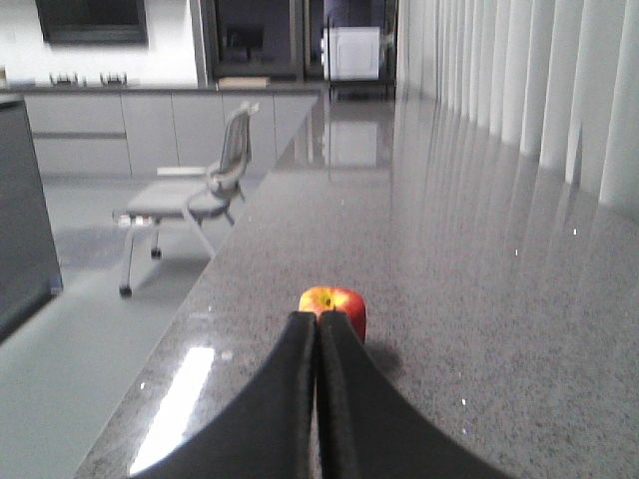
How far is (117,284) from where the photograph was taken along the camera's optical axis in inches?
98.61

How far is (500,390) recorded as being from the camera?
42.1 cm

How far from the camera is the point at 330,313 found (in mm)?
123

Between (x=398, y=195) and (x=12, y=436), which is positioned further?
(x=12, y=436)

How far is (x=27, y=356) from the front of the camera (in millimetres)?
1914

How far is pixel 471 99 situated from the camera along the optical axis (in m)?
1.830

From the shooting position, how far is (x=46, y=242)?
232.6 centimetres

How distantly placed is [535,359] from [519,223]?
1.251ft

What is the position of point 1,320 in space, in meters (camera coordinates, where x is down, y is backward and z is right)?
(0.408, -2.022, -1.296)

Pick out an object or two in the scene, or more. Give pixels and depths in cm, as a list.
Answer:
- apple (331, 302): 44.7 cm

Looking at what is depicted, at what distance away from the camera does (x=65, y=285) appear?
8.186 feet

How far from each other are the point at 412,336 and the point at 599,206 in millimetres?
559

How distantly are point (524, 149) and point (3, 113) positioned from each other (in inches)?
78.02

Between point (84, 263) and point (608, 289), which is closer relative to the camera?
point (608, 289)

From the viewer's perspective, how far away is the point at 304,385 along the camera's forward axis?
8.8 cm

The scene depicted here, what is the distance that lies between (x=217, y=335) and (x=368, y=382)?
1.458 feet

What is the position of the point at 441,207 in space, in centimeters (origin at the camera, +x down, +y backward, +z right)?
(-2.5, -89.6, 21.8)

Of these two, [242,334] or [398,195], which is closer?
[242,334]
